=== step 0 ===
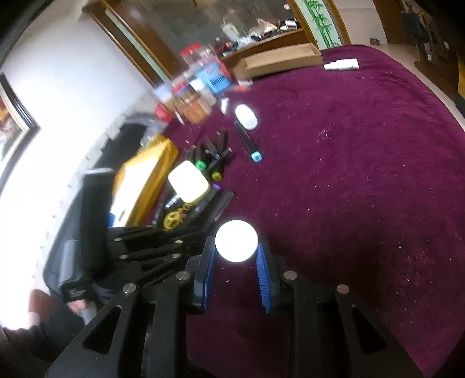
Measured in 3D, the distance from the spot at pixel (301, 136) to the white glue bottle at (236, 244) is 20.5 centimetres.
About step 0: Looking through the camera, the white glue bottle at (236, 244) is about 11.6 centimetres away.
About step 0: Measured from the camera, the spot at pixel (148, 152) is 44.6 centimetres away.
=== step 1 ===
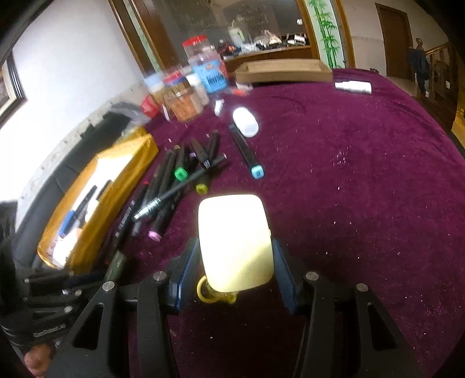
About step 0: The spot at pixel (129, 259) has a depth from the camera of 13.6 centimetres.
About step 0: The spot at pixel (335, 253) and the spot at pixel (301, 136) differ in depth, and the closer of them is the spot at pixel (335, 253).
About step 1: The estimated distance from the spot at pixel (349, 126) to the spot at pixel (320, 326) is 28.5 centimetres.
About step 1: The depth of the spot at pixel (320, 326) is 4.6 centimetres.
